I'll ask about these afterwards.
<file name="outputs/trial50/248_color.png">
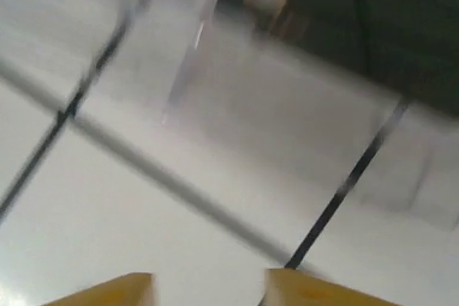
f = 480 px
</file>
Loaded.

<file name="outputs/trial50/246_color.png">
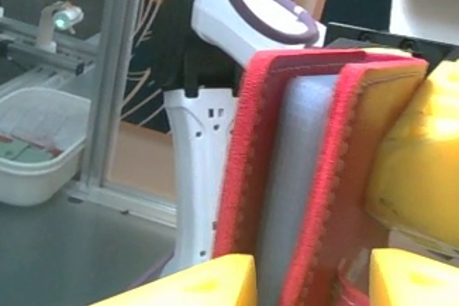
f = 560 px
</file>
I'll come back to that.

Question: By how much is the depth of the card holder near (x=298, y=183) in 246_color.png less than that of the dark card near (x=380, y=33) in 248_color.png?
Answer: 0.079 m.

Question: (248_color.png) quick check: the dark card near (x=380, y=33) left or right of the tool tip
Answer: Right.

